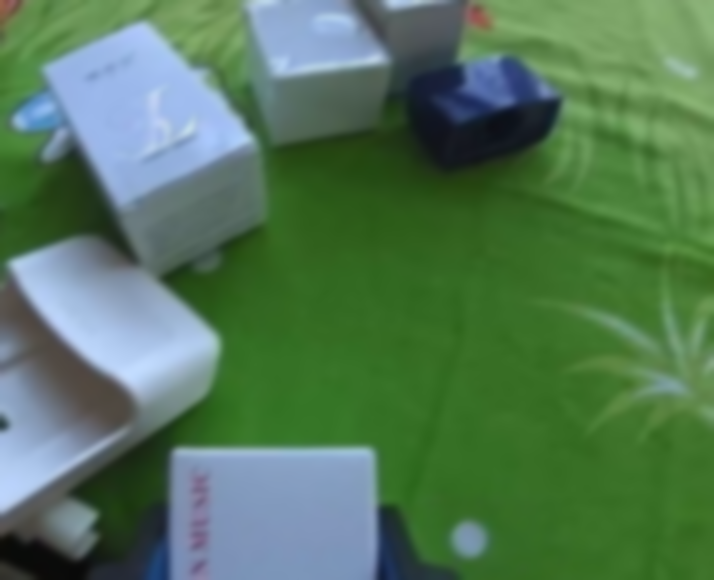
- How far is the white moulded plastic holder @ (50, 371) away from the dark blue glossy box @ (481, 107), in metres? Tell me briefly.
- Best guess: 0.153m.
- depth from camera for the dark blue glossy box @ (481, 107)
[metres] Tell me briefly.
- The depth is 0.176m.
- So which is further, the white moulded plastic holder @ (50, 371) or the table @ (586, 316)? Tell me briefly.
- The table sits farther back.
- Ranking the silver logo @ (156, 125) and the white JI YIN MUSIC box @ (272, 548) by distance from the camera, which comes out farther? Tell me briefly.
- The silver logo is farther.
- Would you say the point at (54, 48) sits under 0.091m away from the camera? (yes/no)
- no
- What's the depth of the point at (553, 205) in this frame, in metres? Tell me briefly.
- I'd estimate 0.191m.
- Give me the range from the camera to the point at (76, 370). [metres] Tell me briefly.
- Close to 0.127m.
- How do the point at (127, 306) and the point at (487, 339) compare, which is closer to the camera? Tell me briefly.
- The point at (127, 306), I think.
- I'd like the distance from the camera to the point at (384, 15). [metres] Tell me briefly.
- I'd estimate 0.174m.
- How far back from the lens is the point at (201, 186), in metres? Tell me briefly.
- Looks like 0.144m.
